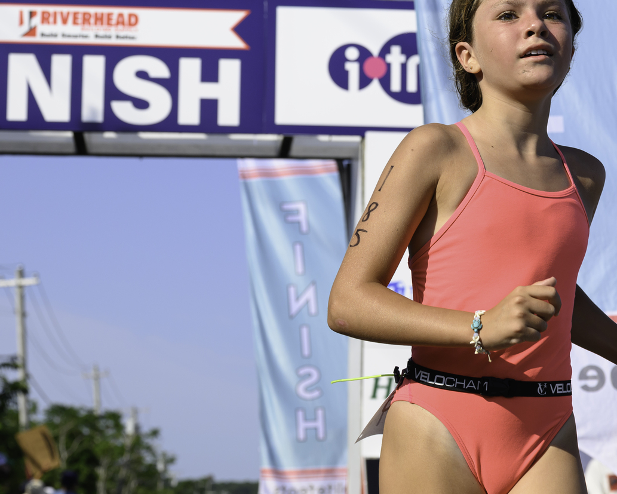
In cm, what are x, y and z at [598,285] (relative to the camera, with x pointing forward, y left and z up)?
(418, -115, -15)

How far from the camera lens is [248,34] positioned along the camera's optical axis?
655 cm

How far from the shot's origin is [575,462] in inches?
80.9

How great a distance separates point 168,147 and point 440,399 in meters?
4.83

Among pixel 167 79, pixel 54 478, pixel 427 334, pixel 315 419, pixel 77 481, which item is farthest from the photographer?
pixel 54 478

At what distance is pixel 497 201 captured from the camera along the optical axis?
2.07m

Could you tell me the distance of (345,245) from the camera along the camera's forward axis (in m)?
8.64

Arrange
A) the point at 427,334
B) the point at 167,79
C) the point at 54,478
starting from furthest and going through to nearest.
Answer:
1. the point at 54,478
2. the point at 167,79
3. the point at 427,334

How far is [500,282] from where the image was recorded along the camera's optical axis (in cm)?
204

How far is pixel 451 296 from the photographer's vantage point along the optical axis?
6.76 ft

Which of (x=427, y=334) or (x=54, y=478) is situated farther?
(x=54, y=478)

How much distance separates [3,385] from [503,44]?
682 inches

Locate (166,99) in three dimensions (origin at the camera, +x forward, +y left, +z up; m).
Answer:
(6.46, 0.86, 0.90)

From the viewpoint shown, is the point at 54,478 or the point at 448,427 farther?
the point at 54,478

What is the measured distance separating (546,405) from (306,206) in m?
7.32

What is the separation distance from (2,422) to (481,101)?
57.0 feet

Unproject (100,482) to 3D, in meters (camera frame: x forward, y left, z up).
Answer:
(48.18, 9.50, -10.79)

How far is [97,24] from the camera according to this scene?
21.2 feet

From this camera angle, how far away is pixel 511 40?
2.17 m

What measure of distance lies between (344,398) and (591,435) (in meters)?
5.42

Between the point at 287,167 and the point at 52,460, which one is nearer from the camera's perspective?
the point at 287,167

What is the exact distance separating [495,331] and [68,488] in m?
12.1

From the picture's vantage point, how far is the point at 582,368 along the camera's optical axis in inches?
170
